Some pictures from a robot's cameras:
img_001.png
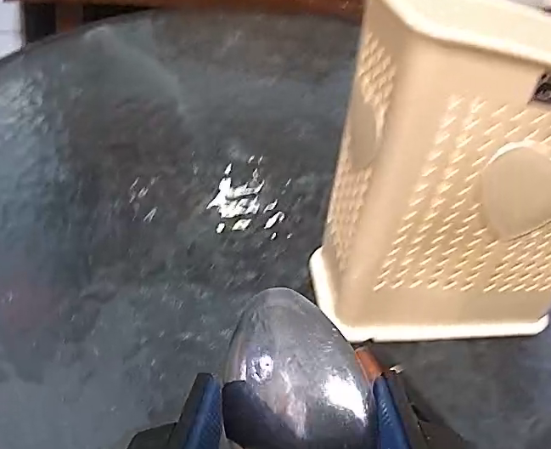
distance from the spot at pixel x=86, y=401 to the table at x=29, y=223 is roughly 12.5 cm
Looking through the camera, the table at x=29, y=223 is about 28.0 cm away.
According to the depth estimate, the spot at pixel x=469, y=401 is 22.7 cm from the camera.
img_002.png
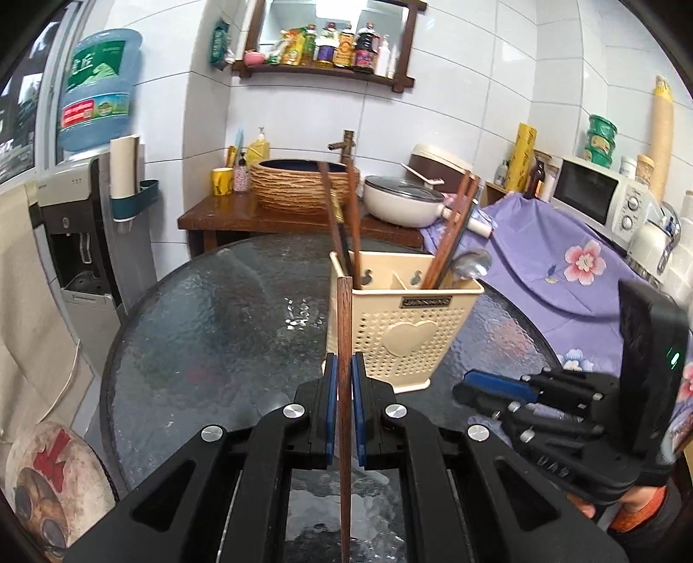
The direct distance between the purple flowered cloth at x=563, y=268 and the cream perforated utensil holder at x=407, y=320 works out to 79.1 cm.
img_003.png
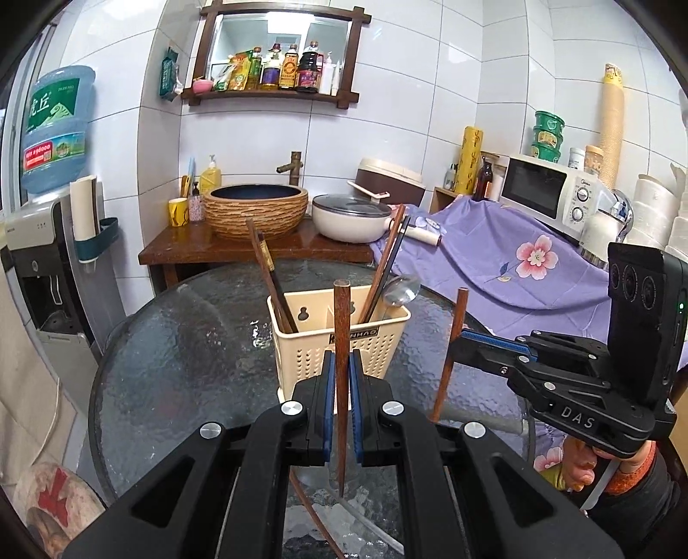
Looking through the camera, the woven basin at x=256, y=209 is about 72.8 cm away.
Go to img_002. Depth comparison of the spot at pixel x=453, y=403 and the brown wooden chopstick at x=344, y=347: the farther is the spot at pixel x=453, y=403.
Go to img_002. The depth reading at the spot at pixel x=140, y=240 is 70.0 cm.
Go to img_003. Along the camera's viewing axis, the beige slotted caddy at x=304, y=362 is 24.9 cm out.
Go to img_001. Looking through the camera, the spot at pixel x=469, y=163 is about 17.8 cm away.
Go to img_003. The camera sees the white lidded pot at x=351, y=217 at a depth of 79.9 cm.
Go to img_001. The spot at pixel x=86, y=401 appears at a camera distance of 20.3 cm.
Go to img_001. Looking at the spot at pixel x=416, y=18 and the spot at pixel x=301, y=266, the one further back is the spot at pixel x=301, y=266.
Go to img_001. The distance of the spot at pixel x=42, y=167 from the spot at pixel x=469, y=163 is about 26.5 cm.
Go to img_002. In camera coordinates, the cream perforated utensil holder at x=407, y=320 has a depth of 23.3 cm.
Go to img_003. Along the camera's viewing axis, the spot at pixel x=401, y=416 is 7.4 cm out.
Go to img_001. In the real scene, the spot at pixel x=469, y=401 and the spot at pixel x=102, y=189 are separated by 24.2 cm, point to point.
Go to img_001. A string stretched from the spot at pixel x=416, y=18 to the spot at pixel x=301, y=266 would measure 16.3 cm.
